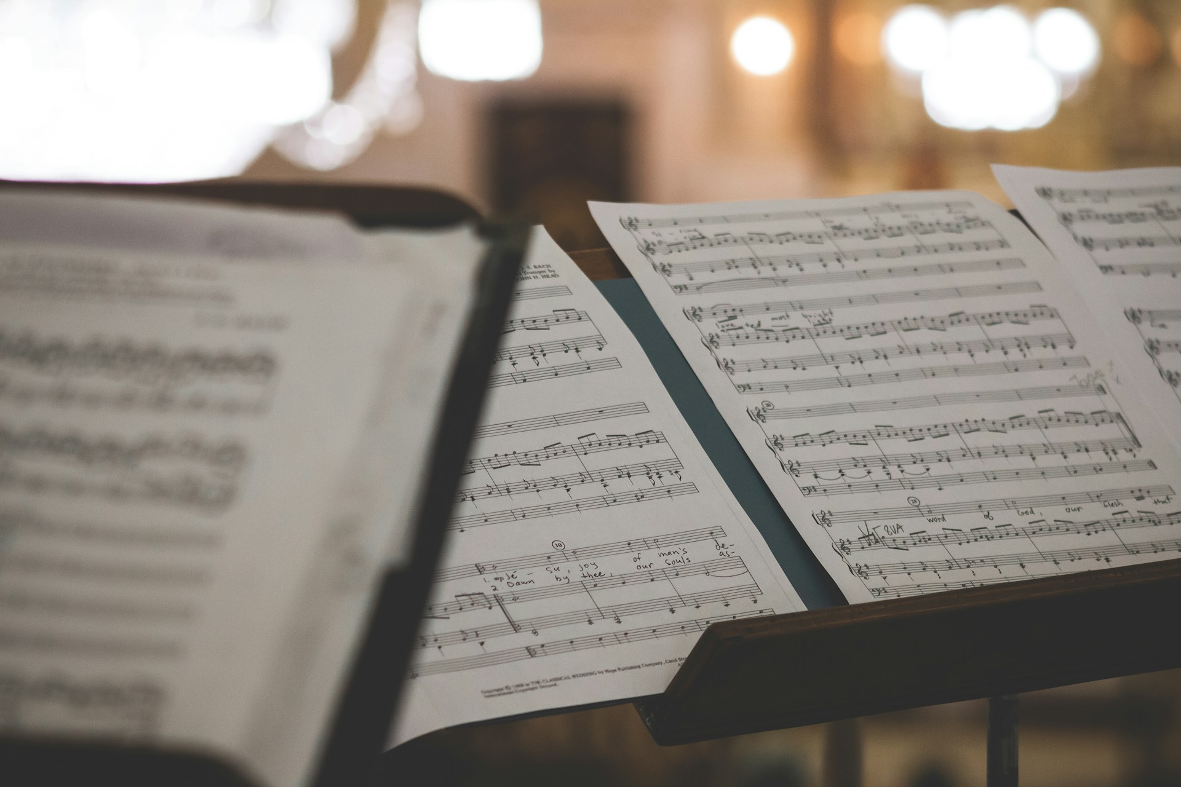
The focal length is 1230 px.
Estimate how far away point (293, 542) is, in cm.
57.4
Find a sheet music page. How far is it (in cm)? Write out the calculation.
Position in the image: (579, 525)
Endpoints: (550, 706), (604, 299)
Span in the image = sqrt((604 - 550)^2 + (706 - 299)^2) = 411 px
Actual span ≈ 22.0 cm
Depth = focal length * actual span / span in the image = 1230 * 22.0 / 411 = 65.8 cm
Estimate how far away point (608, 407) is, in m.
0.67
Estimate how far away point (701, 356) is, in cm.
68.3
